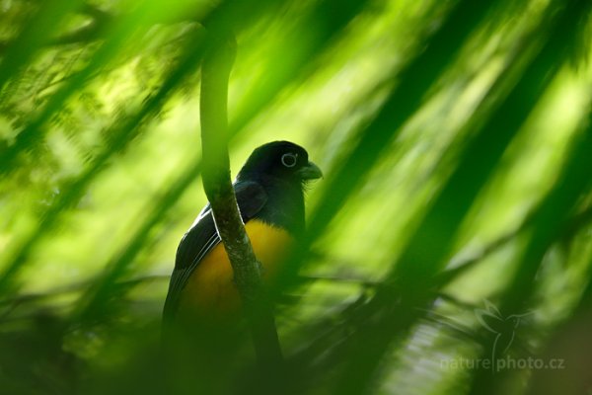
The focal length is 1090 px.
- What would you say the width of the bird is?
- ~2.3 inches
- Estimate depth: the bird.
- ~26.4 inches
